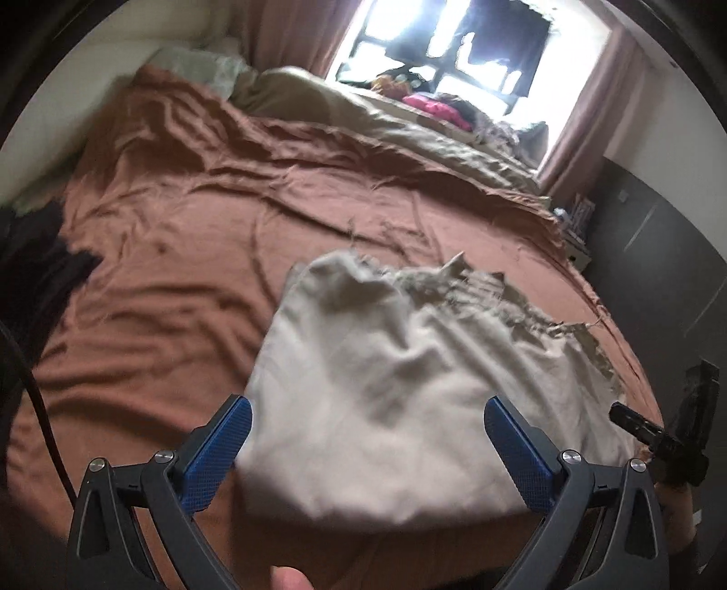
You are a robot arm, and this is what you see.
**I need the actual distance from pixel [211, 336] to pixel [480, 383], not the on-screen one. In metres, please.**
0.285

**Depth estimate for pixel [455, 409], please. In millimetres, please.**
260

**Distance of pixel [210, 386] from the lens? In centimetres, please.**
21.0

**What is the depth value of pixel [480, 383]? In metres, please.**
0.287

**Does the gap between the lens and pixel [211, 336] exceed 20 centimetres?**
Yes.

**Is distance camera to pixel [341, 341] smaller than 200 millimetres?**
No.

